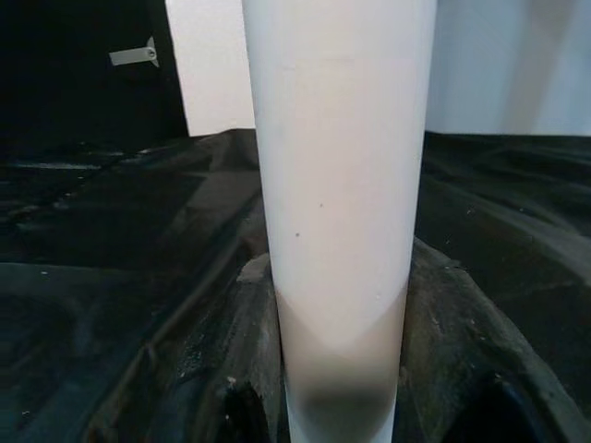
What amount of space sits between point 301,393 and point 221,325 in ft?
0.094

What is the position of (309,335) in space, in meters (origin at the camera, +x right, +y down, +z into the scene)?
(0.002, 0.022, 0.073)

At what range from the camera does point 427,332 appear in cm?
6.9

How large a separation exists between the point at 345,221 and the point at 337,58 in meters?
0.026

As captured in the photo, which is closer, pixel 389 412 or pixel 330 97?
pixel 330 97

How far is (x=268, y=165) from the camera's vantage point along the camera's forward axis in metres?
0.067

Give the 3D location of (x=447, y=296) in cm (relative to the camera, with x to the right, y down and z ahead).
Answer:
(2.7, 1.4, 6.8)

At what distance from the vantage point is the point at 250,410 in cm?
6.2

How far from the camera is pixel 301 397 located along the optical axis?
0.082 m

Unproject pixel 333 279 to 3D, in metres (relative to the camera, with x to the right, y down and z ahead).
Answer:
(0.006, 0.010, 0.066)

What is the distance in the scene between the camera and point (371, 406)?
81 millimetres

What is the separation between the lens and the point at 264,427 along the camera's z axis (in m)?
0.064

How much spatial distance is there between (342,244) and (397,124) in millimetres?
22

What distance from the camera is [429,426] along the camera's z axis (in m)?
0.068

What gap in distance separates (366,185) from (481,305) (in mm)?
29

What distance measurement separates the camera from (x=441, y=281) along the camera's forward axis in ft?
0.234

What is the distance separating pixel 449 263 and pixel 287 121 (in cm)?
4.4

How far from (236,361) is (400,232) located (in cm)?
3.6

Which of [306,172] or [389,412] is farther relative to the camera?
[389,412]

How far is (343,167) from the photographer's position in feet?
0.200
